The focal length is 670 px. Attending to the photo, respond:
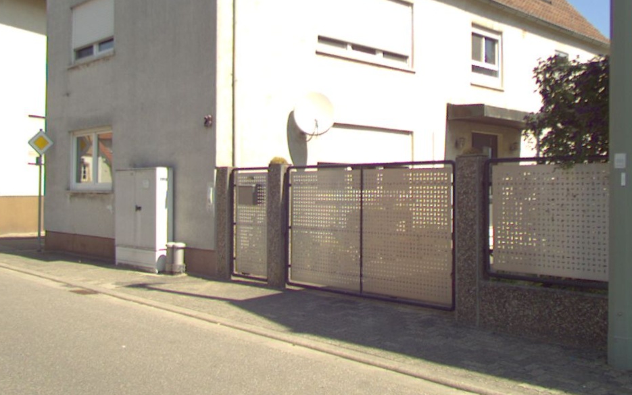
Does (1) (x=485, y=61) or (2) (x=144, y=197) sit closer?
(2) (x=144, y=197)

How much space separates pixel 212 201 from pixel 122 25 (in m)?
4.51

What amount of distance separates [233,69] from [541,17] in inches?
432

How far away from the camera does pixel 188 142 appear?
11.1m

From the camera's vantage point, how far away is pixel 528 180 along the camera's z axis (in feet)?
22.6

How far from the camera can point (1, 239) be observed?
20047 millimetres

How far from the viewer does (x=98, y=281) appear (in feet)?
35.6

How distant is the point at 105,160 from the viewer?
14.2m

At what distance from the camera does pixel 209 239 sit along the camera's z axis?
1072cm

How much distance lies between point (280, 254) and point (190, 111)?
311cm

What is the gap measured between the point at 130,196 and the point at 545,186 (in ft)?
24.7

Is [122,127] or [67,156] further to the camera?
[67,156]

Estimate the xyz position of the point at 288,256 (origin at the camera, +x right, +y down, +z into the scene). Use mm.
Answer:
(-399, 799, 9468)

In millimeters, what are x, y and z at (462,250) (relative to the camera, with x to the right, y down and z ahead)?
(1561, 545, 7352)

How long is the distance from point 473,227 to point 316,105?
16.6 feet

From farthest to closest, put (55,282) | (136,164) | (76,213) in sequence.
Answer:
1. (76,213)
2. (136,164)
3. (55,282)

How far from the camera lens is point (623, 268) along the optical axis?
6160mm

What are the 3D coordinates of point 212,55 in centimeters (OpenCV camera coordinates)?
(-167, -222, 1067)

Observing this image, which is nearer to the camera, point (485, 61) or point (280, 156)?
point (280, 156)

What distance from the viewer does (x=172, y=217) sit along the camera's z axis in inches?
448

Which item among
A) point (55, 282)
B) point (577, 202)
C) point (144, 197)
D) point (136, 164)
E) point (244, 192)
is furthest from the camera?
point (136, 164)

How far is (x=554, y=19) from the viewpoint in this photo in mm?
20136

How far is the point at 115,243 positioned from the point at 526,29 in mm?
11738
